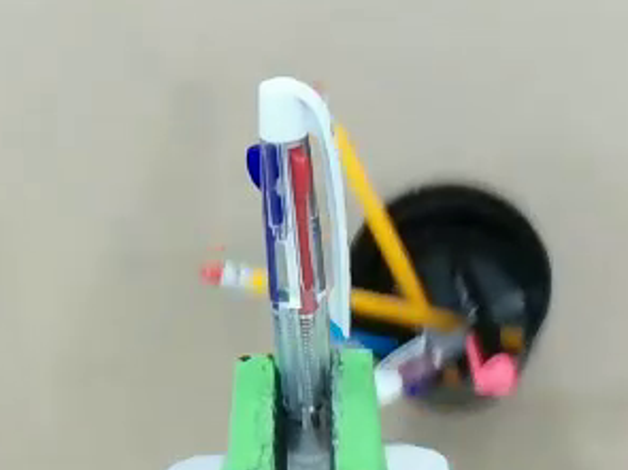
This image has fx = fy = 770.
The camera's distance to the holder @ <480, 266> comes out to 303 mm.
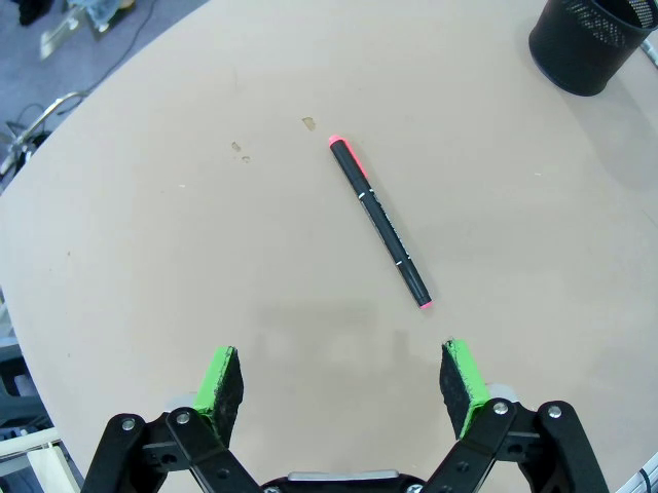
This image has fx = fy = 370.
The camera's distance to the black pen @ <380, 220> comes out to 245 mm.
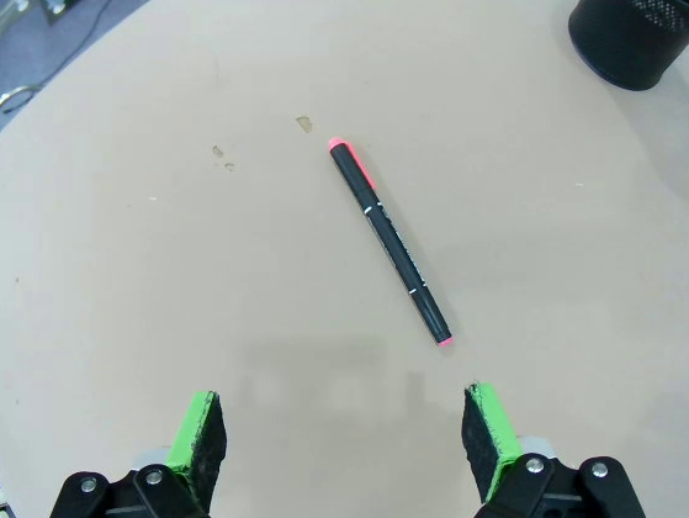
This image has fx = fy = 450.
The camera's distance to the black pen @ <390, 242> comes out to 246 mm.
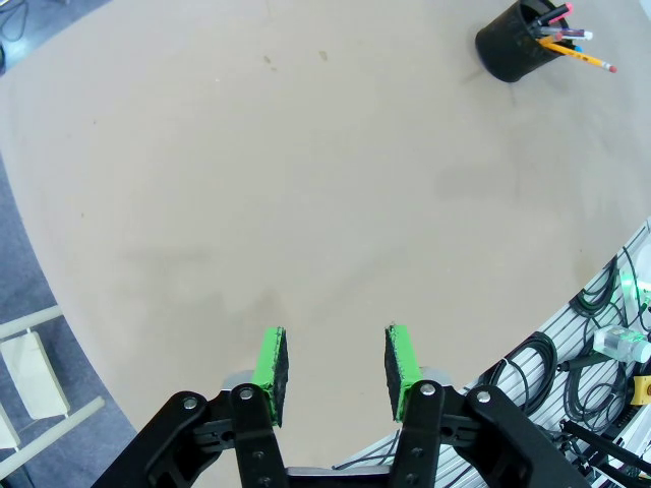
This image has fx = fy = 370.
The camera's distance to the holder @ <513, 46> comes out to 322 mm.
